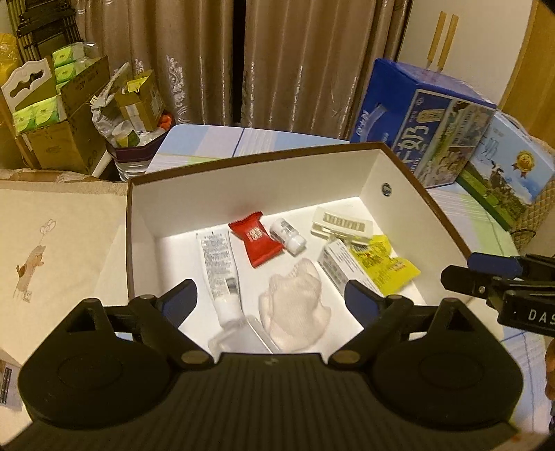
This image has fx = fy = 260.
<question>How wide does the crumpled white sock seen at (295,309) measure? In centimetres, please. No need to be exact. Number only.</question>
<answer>7</answer>
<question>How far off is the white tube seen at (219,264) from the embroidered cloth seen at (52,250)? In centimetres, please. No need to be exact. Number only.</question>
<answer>67</answer>
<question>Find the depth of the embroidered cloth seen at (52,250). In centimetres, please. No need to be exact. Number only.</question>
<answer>59</answer>
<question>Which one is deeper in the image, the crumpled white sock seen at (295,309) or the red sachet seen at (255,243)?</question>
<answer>red sachet</answer>
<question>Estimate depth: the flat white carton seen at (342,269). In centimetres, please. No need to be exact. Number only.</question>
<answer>30</answer>
